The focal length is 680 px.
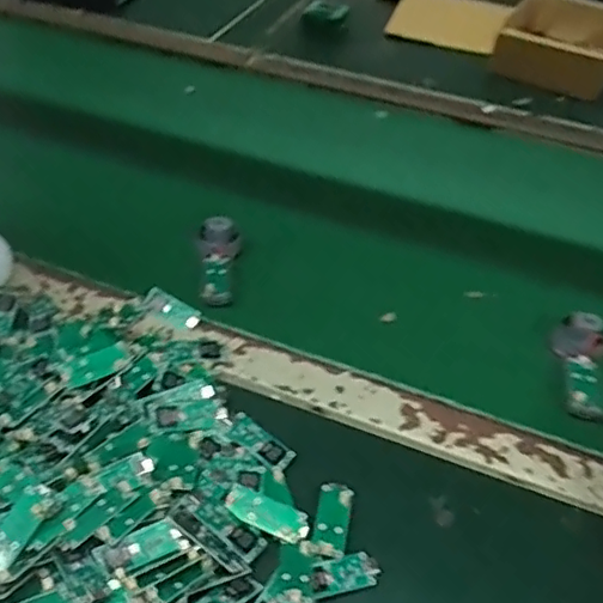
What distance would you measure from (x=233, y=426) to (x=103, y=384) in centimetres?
9.4

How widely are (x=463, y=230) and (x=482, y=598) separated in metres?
0.401

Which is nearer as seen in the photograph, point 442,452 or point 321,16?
point 442,452

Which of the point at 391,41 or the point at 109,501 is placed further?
the point at 391,41

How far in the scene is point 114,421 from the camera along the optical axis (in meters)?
0.428

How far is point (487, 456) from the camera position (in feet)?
1.501

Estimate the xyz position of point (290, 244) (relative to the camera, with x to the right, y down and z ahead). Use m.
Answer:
(-0.010, -0.050, 0.603)

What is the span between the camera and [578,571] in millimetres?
402

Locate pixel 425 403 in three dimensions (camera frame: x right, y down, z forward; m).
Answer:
(0.088, 0.073, 0.487)

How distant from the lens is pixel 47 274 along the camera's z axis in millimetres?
558

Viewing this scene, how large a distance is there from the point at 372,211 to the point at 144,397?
1.102 feet

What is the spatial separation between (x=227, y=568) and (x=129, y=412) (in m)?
0.124

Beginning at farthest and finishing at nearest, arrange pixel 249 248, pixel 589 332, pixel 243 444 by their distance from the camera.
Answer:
pixel 249 248 → pixel 589 332 → pixel 243 444

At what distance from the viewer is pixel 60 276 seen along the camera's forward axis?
56.5 centimetres

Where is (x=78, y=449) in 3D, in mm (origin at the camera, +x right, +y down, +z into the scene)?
(-136, 90, 404)

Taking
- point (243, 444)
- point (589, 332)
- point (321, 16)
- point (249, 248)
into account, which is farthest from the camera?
point (321, 16)

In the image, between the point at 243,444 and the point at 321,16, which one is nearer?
the point at 243,444

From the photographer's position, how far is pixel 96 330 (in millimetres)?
487

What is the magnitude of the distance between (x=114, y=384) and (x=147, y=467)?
6.6cm

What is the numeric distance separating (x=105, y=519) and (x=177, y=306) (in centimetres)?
19.6

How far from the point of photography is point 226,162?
0.625 metres

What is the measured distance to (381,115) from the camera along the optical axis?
0.787 metres

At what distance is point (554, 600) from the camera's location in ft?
1.281
